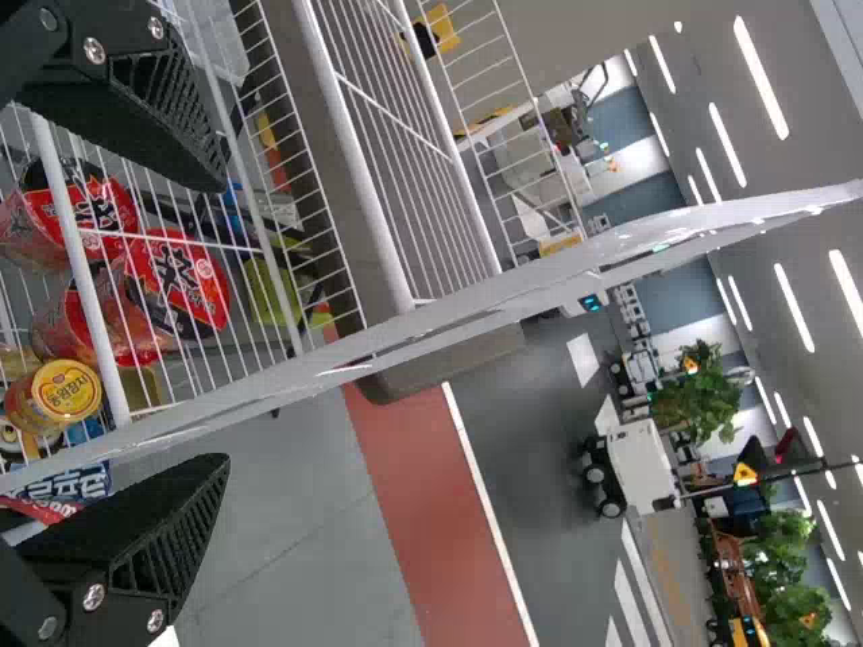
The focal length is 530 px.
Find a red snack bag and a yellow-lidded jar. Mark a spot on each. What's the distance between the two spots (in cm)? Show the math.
Red snack bag: at (31, 235), depth ≈ 60.4 cm
Yellow-lidded jar: at (55, 396), depth ≈ 60.1 cm
Offset in the image plane ≈ 18.8 cm
Depth offset = 60.4 - 60.1 = 0.3 cm
Straight-line distance = sqrt(offset in the image plane^2 + depth offset^2) = sqrt(18.8^2 + 0.3^2) = 18.8 cm
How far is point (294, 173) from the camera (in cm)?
66.1
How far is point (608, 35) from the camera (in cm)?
200.4
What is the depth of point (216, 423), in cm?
71.4
